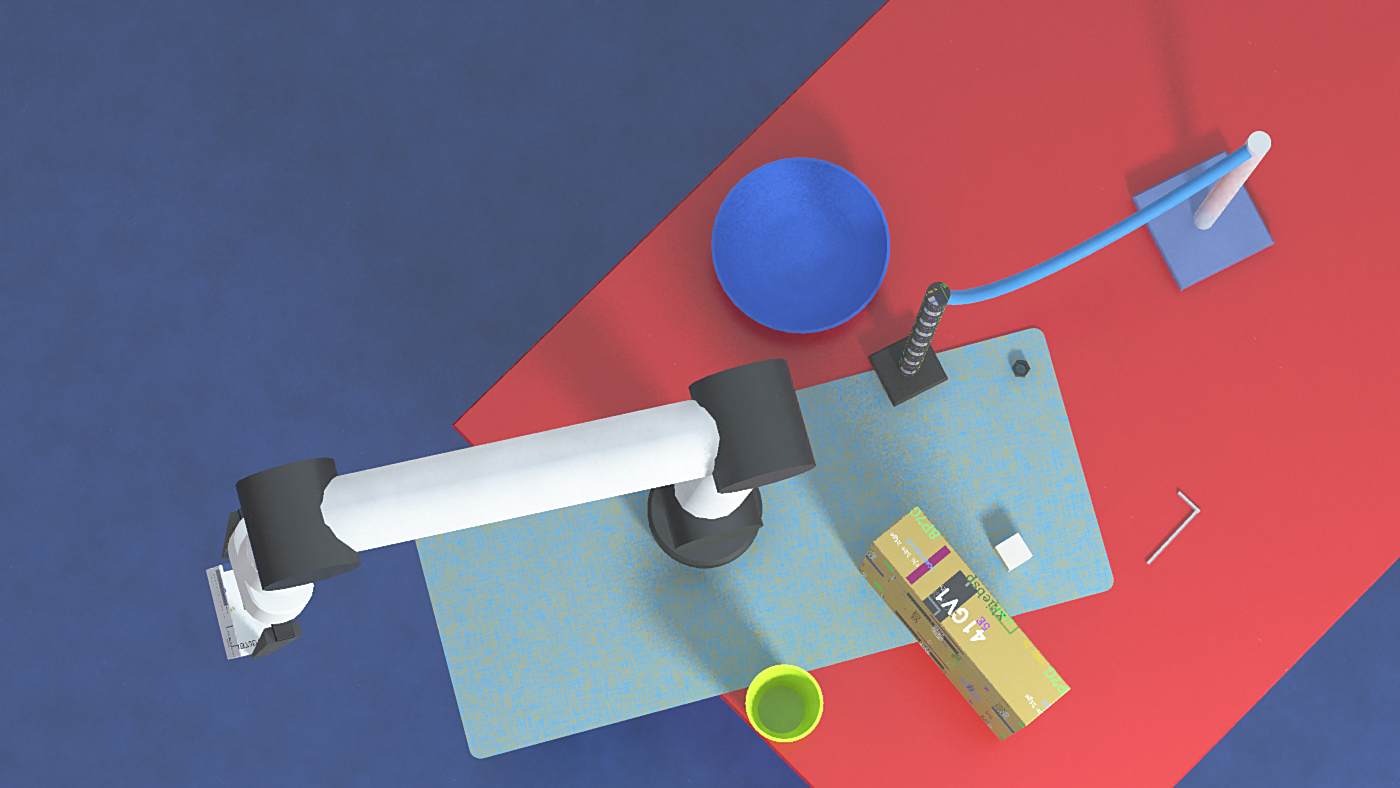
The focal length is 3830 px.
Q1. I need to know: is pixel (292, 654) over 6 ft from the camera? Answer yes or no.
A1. Yes.

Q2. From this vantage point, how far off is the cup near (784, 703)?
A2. 12.4 ft.

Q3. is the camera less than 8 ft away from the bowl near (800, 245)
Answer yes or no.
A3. No.

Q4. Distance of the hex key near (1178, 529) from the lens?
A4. 12.5 ft.

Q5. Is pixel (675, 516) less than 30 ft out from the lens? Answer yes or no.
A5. Yes.

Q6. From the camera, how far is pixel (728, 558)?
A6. 12.4 ft.

